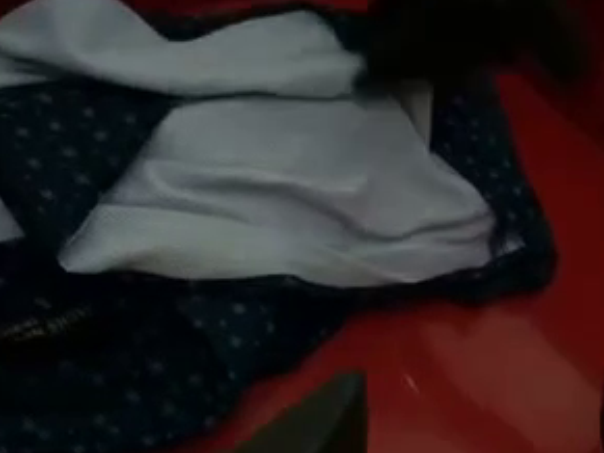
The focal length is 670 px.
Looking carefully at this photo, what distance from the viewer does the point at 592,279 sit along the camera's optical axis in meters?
0.28

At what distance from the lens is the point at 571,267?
0.28 metres

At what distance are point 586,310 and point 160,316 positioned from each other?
17.1cm

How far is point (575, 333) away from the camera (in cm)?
26.1

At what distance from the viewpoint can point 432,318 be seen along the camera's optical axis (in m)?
0.26

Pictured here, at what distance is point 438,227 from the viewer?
0.838 ft

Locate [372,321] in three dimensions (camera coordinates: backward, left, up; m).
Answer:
(-0.254, -0.027, -0.036)

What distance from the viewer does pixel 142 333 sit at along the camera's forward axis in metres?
0.22

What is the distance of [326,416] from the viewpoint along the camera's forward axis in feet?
0.28

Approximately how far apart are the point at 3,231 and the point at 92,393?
0.06 meters

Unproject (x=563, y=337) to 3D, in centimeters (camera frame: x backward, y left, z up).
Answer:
(-25.9, -10.6, -4.5)

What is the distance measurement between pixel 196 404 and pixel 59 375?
0.04 m

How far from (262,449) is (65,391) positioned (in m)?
0.15

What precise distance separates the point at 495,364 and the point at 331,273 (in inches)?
2.88

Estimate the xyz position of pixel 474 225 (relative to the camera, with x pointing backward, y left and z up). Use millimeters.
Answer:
(-260, -68, 1)

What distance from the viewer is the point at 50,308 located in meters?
0.22

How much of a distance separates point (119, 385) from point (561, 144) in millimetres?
242

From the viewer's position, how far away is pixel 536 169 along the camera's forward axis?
12.63 inches
